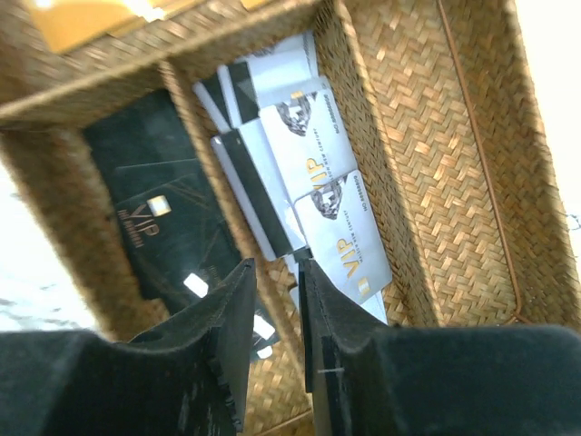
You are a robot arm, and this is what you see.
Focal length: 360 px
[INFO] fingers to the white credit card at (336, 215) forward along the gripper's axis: 3in
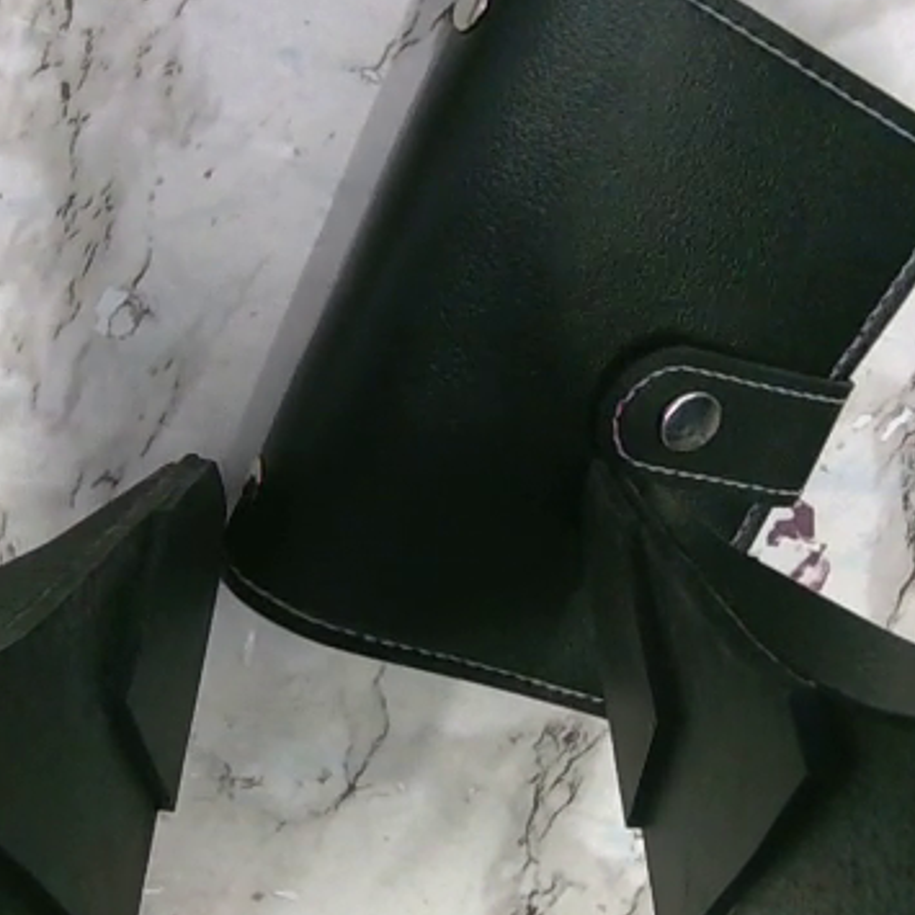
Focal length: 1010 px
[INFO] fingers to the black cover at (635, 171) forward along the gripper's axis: 1in
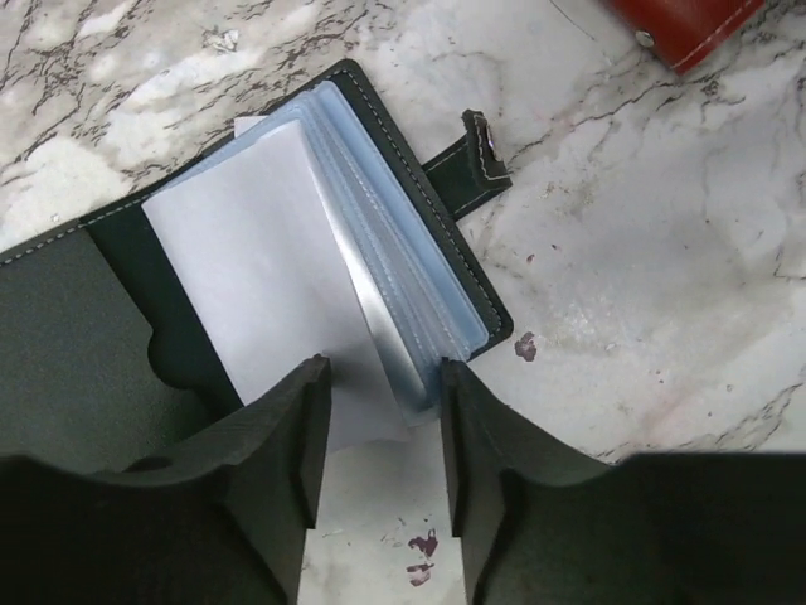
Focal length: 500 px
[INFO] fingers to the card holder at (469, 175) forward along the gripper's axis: 2in
